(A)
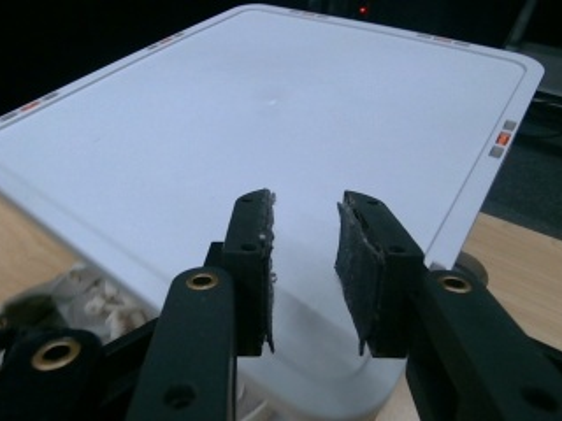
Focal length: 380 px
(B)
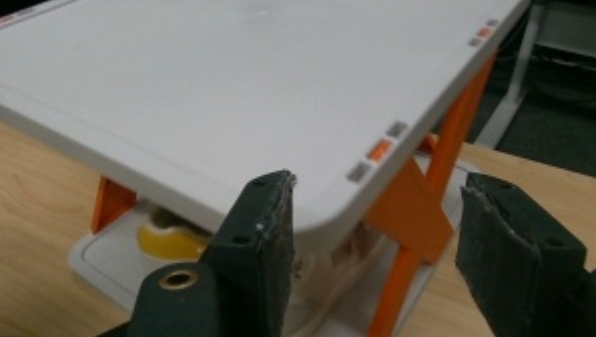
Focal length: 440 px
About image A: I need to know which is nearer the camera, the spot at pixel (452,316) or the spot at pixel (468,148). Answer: the spot at pixel (452,316)
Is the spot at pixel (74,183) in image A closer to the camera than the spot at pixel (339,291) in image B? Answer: yes
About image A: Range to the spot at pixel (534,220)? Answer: around 117.0 centimeters
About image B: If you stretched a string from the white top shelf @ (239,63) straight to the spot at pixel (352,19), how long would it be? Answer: around 7.0 centimeters
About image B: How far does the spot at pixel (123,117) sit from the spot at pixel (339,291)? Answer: around 17.7 centimeters
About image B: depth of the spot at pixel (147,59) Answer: around 21.6 centimeters
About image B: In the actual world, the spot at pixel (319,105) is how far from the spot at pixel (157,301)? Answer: around 12.4 centimeters
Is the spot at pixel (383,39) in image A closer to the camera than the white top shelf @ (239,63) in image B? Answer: no
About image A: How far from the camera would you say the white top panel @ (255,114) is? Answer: around 21.0 centimeters
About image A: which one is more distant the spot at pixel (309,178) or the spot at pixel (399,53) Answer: the spot at pixel (399,53)
